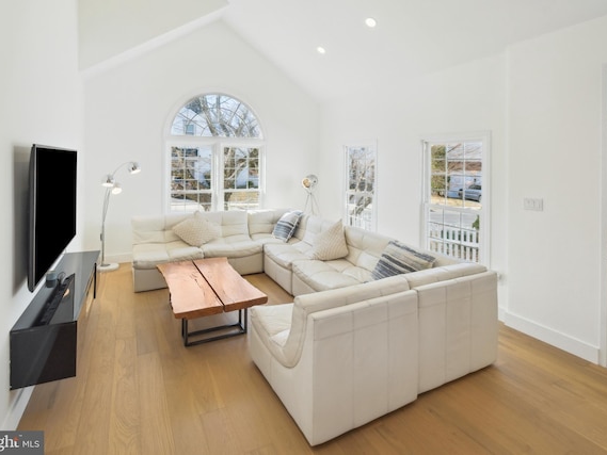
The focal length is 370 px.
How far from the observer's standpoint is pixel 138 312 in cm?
402

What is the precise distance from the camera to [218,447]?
2076 mm

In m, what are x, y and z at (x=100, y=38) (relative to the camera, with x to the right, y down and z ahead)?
(-2.53, -2.36, 4.68)

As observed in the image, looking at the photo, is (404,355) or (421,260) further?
(421,260)

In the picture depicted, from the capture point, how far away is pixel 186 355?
3.13m

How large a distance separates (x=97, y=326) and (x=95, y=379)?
1.01 m

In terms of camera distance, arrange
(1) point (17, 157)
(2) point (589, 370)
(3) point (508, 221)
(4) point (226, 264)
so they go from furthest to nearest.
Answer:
(4) point (226, 264), (3) point (508, 221), (2) point (589, 370), (1) point (17, 157)

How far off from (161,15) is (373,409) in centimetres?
517

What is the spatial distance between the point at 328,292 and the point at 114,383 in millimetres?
1750

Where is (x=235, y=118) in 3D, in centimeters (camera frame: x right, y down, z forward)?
(-123, -197, 674)

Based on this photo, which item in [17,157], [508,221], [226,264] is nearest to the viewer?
[17,157]

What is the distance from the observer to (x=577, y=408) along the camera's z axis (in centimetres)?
237

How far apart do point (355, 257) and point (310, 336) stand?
97.3 inches

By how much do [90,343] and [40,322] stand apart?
1119 millimetres

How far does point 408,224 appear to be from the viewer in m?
5.06

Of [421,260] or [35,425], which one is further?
[421,260]

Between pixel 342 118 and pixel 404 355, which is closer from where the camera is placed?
pixel 404 355

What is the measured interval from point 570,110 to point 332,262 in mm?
2737

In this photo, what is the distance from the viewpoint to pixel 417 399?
8.14 ft

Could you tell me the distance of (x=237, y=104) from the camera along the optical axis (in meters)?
6.75

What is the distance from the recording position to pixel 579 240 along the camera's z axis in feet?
9.95

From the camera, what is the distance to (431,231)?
4.76m

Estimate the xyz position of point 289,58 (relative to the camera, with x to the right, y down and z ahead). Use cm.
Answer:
(-23, -287, 628)
